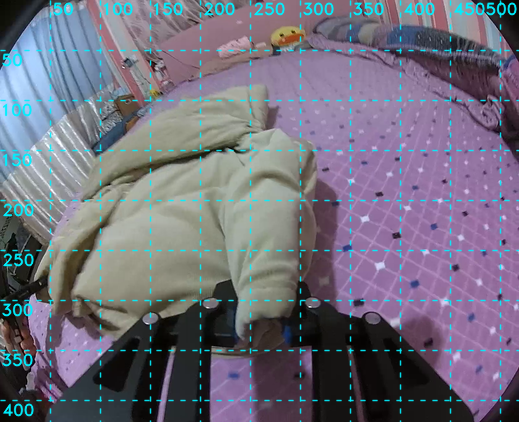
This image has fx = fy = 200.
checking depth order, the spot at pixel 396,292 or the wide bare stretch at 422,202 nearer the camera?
the spot at pixel 396,292
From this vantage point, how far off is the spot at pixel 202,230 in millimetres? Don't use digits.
one hundred forty-six millimetres
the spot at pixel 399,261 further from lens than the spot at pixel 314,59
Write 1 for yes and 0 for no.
0
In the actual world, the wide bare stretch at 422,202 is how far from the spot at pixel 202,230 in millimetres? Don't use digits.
two hundred six millimetres
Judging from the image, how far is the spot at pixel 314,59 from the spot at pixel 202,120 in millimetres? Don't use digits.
seven hundred sixty-five millimetres
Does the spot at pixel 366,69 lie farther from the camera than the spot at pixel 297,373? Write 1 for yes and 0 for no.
1
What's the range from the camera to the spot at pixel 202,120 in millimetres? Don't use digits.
two hundred eighty-six millimetres
